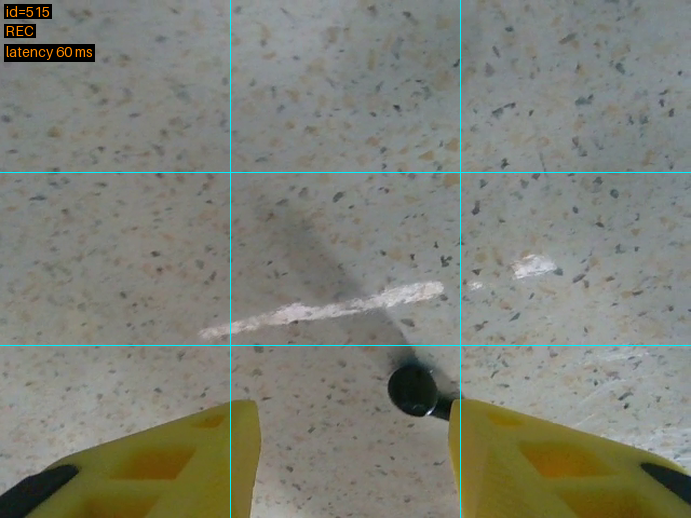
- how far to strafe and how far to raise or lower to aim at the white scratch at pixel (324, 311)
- left by 0.9 cm, up by 0.1 cm
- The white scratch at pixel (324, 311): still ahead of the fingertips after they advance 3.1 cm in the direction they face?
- yes
